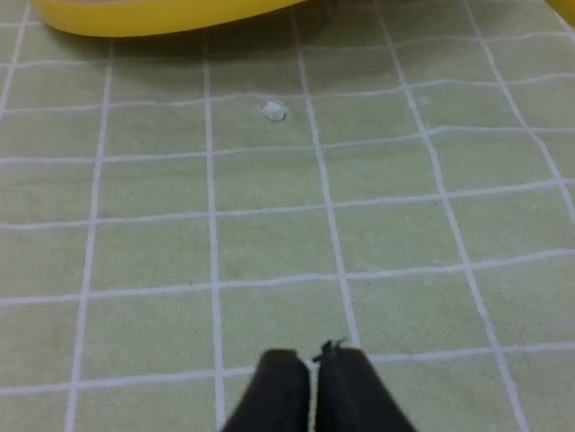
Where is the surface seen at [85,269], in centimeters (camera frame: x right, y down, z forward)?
(-7.6, 2.0, 32.3)

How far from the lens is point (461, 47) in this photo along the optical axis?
0.435 meters

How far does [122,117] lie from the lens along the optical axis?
392 millimetres

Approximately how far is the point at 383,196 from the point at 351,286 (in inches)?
2.05

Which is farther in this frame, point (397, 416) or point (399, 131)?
point (399, 131)

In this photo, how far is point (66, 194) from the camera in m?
0.353

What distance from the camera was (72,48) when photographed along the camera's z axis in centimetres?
43.4

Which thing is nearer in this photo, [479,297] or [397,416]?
[397,416]

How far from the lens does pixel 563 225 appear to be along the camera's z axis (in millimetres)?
337

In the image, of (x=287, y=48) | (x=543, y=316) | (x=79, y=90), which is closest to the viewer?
(x=543, y=316)

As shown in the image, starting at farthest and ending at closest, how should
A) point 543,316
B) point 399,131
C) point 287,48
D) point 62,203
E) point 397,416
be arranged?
point 287,48, point 399,131, point 62,203, point 543,316, point 397,416

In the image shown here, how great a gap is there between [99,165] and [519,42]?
8.80 inches

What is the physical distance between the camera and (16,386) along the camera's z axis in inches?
11.19

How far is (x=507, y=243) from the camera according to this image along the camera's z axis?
0.331 m

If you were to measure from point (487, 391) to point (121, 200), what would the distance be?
0.536 ft

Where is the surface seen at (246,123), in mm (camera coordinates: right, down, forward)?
(-19, -42, 389)

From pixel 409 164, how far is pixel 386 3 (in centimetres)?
13.9

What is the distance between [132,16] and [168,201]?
0.281 ft

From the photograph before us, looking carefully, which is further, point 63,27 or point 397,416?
point 63,27

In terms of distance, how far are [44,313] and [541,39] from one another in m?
0.286

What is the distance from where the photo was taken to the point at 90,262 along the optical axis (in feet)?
1.067

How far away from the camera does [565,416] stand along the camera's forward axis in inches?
10.80

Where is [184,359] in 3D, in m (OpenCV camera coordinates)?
(-0.035, 0.049, 0.292)
